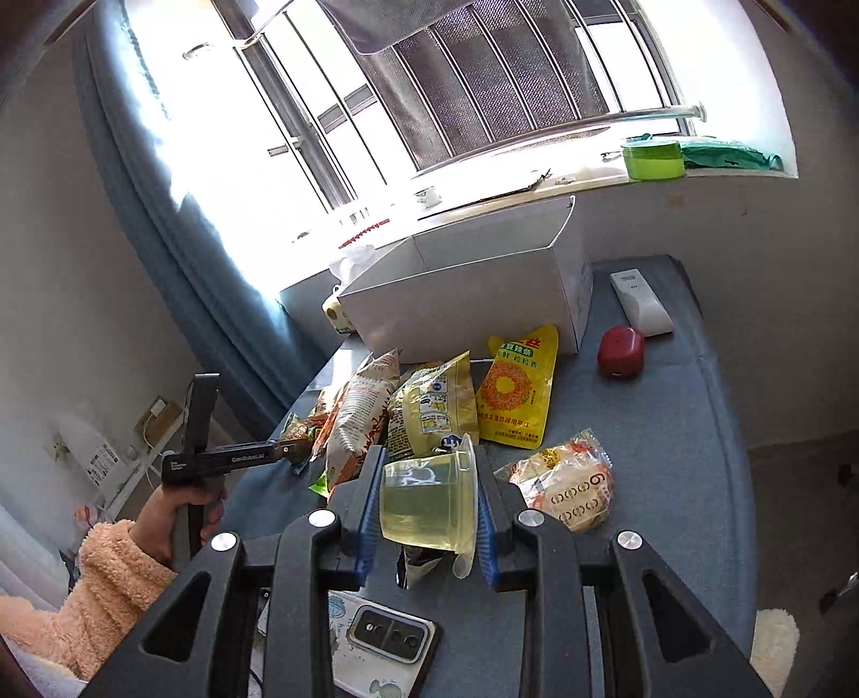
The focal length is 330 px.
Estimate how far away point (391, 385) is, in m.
0.344
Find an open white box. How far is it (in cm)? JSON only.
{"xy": [472, 300], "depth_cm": 33.2}
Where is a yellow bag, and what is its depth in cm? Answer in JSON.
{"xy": [515, 397], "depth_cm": 28.6}
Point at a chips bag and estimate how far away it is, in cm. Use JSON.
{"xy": [429, 408], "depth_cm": 27.2}
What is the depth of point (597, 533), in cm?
18.0
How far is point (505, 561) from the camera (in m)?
0.066
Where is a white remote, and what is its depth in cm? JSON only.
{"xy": [642, 302], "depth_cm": 29.0}
